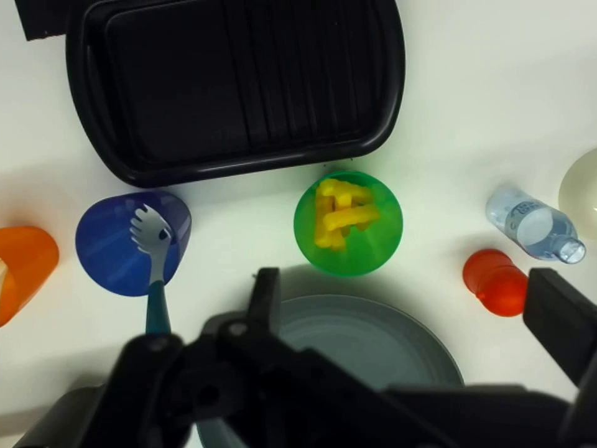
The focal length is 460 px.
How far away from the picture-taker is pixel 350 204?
0.362 m

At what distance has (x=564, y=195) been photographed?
38.0 centimetres

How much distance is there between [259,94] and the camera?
37.6 cm

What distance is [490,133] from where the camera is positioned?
0.375 m

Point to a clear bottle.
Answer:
[538,226]

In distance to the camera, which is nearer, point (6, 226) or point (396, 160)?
point (396, 160)

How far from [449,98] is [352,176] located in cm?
10.2

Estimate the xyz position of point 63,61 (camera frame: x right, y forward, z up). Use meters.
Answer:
(-0.194, 0.384, 0.134)

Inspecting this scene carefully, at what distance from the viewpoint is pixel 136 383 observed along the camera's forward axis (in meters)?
0.096

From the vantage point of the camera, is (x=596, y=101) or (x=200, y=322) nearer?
(x=596, y=101)

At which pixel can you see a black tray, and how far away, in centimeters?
(236, 88), 37.6 centimeters

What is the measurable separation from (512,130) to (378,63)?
127 millimetres

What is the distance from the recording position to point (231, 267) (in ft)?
1.390

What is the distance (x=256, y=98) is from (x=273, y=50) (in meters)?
0.040

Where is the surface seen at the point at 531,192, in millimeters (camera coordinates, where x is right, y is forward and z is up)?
(200, 386, 27)

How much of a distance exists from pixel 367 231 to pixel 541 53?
0.196m

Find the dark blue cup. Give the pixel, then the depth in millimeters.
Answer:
(109, 252), 375 millimeters

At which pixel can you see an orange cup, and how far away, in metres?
(22,268), 0.367 metres

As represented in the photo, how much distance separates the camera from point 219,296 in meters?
0.433

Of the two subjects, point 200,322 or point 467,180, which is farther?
point 200,322

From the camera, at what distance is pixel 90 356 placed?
460 millimetres
